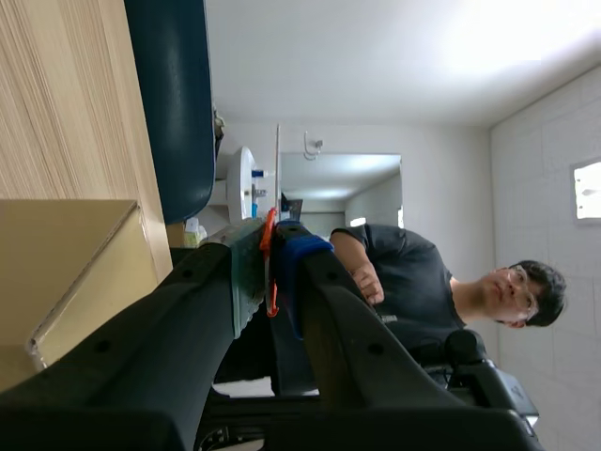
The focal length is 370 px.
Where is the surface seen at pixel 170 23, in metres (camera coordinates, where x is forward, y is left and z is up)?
(0.489, 0.183, 0.268)

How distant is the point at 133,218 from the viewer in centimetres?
19.1

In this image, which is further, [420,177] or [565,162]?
[420,177]

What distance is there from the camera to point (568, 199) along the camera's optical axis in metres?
2.022

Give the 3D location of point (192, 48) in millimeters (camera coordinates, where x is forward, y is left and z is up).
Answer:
(529, 165, 253)

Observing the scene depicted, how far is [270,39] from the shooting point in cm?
175.5

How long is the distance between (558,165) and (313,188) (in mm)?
1815

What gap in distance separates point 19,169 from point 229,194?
2.164 m

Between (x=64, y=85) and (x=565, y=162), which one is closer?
(x=64, y=85)

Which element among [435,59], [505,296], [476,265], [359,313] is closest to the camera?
[359,313]

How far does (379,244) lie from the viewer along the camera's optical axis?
109.4 cm

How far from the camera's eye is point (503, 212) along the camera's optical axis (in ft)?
8.511

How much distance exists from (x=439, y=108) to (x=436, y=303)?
1.769m

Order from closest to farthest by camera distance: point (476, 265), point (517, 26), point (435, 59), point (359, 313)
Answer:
point (359, 313) → point (517, 26) → point (435, 59) → point (476, 265)

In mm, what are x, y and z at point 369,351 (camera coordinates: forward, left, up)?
(67, -12, -24)

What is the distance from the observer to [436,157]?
2758 mm

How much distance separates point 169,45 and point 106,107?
6.83 inches

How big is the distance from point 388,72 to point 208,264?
2.157 metres

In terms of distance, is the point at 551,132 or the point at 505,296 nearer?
the point at 505,296

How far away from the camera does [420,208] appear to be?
2752 mm

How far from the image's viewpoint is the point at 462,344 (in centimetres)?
95.1

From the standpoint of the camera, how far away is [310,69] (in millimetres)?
2008

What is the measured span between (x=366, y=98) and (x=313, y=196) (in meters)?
1.241
